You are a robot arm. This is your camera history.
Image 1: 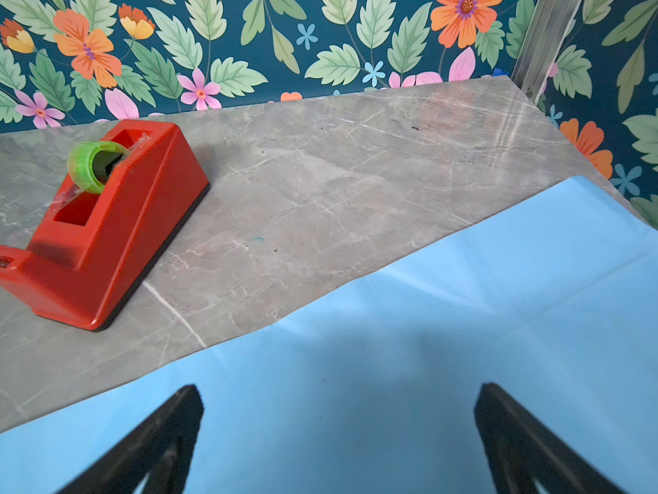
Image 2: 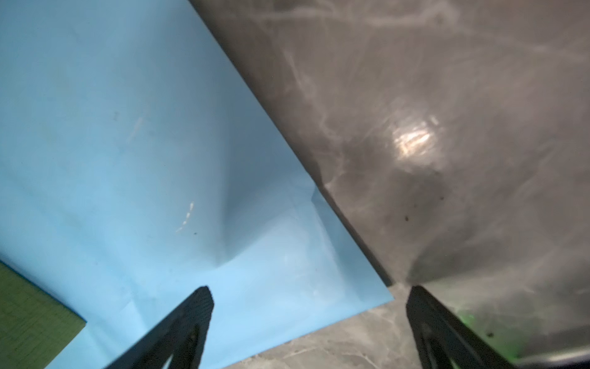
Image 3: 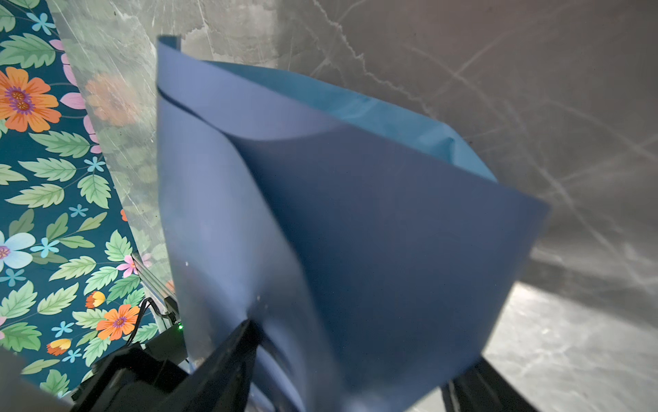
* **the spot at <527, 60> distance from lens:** 80 millimeters.
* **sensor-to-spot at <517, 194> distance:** 93 millimeters.
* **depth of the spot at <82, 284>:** 546 millimeters.
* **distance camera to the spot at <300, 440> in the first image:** 155 millimeters.
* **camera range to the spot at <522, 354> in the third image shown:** 111 millimeters.
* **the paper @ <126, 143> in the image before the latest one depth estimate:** 90 millimeters.
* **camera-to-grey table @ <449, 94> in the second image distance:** 61 millimeters.
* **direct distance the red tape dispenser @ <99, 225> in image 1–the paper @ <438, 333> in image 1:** 235 millimeters.
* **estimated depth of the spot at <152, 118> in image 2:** 84 millimeters.
